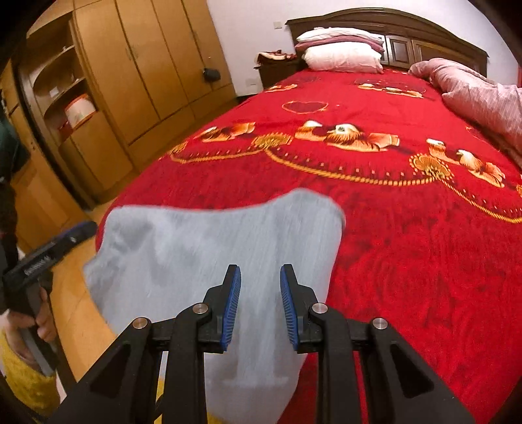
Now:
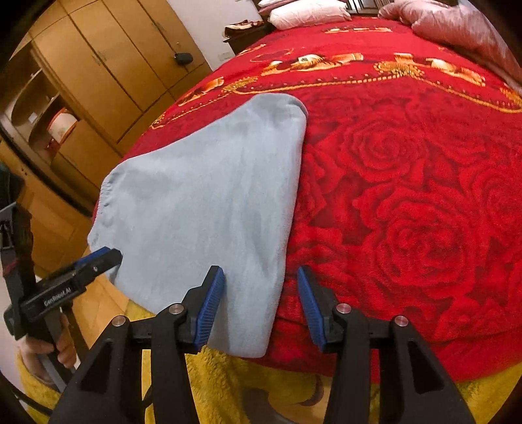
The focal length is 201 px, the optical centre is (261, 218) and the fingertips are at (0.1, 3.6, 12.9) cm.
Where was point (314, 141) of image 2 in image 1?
[346, 263]
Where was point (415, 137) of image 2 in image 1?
[431, 272]
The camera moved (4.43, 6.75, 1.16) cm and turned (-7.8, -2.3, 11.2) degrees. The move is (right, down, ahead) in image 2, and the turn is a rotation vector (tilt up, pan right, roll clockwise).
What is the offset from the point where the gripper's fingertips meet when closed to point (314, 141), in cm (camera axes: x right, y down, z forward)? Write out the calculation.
In image 1: (346, 263)
Lens distortion: too large to triangulate
Depth by eye ≈ 15.9 cm
Right of the camera ≈ 4.5 cm
Down from the camera ≈ -6.6 cm
From the fingertips = (right, down, depth) - fingertips = (4.5, -6.6, 15.9) - (0.1, 3.6, 12.9) = (4.4, -10.2, 3.0) cm
Between the fingers? no
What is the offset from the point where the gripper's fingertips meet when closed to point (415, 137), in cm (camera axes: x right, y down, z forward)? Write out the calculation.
In image 1: (431, 272)
Lens distortion: too large to triangulate
Depth by eye ≈ 11.9 cm
Right of the camera ≈ 12.7 cm
Down from the camera ≈ -6.7 cm
From the fingertips = (right, down, depth) - fingertips = (12.7, -6.7, 11.9) - (0.1, 3.6, 12.9) = (12.6, -10.3, -1.0) cm
Between the fingers? no
